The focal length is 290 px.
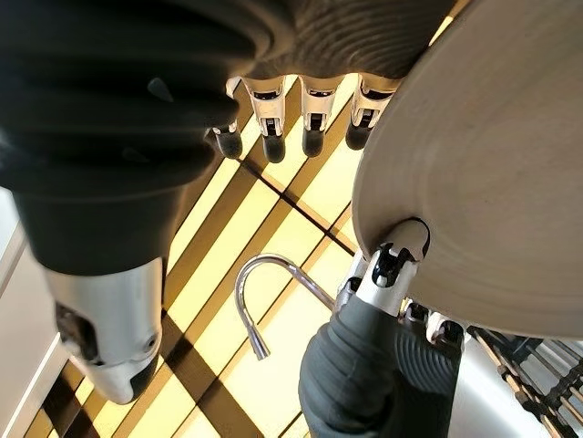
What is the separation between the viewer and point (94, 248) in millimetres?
60

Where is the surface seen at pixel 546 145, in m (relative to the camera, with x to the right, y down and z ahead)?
(0.125, -0.041, 0.133)

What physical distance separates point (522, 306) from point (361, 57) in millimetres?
187

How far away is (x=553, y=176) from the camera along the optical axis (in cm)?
14.2

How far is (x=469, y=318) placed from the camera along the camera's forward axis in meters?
0.181

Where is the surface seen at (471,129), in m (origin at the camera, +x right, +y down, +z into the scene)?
(0.087, -0.047, 0.129)

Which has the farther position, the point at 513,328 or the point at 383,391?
the point at 513,328

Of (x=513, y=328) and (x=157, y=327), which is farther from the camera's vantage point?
(x=513, y=328)

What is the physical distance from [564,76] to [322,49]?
0.340 ft

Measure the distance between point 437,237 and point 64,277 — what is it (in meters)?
0.177

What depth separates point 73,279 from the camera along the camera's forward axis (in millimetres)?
64

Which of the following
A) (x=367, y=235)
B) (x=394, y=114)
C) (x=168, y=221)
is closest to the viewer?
(x=168, y=221)

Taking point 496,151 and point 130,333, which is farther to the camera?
point 496,151

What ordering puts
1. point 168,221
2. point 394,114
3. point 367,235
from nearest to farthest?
point 168,221
point 394,114
point 367,235

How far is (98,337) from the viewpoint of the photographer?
0.243ft

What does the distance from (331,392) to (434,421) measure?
6.0 centimetres

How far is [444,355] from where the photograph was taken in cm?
16.4

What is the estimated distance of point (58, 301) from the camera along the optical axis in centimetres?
7.0

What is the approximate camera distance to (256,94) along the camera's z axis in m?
0.119

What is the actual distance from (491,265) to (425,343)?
6.5 cm

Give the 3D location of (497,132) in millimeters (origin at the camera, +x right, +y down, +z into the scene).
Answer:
(101, -46, 132)

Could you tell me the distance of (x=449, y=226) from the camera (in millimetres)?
167

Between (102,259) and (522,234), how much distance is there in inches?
8.20
